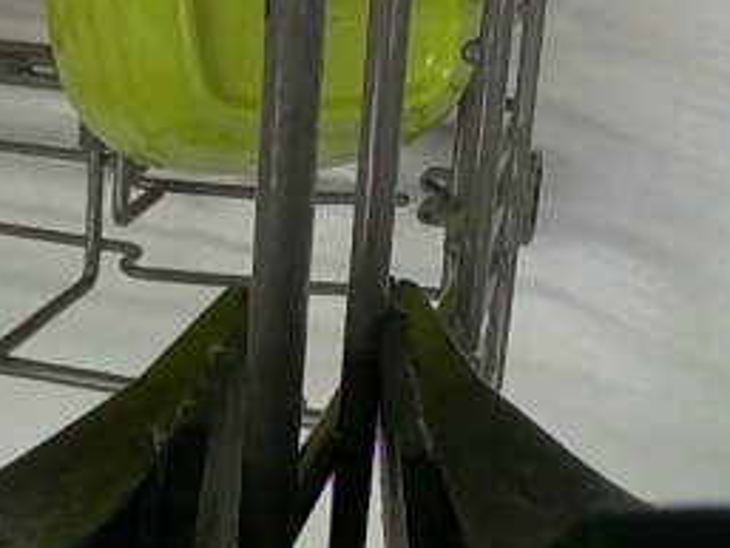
front-most of the spot at <12, 404>, the spot at <538, 254> - the spot at <538, 254>
the spot at <231, 390> distance from the spot at <86, 239> - 24.2 cm
the spot at <126, 149> distance from viewpoint - 23.5 cm
farther one between the spot at <685, 49> and the spot at <86, 239> - the spot at <86, 239>
the spot at <228, 353> camera distance - 12.5 cm
